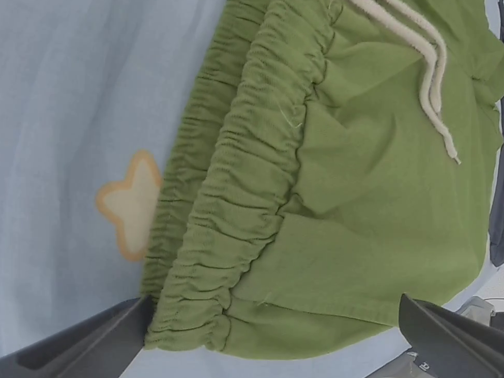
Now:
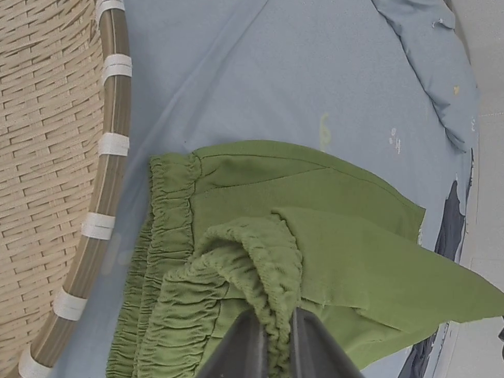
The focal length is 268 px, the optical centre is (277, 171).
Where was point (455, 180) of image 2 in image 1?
out of view
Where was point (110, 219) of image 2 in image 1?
moved
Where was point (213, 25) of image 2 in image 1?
out of view
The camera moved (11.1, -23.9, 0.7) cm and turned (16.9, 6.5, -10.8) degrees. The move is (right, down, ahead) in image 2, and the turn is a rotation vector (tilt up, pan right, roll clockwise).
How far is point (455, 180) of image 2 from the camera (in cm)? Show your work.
Same point in image 1: out of view, so can't triangulate
Depth by eye ≈ 77.1 cm
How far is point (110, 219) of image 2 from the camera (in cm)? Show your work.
Same point in image 1: it moved, so can't triangulate
Depth by eye ≈ 8.1 cm
